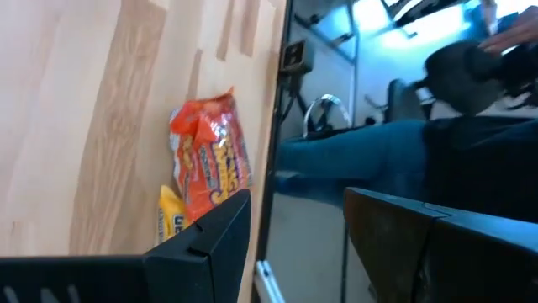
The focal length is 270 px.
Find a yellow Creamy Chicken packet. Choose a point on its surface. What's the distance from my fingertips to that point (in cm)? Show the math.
Where the fingertips would meet: pixel (296, 202), depth ≈ 11.0 cm
Yellow Creamy Chicken packet: pixel (174, 222), depth ≈ 27.1 cm
Ahead = object depth - fingertip depth = 27.1 - 11.0 = 16.1 cm
Right of the fingertips ≈ -10.7 cm
Down from the fingertips ≈ 4.9 cm
Total distance = √(ahead² + right² + down²) = √(16.1² + (-10.7)² + 4.9²) = 19.9 cm
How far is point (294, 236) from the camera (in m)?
1.584
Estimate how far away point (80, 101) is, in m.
0.254
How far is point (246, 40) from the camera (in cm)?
40.9
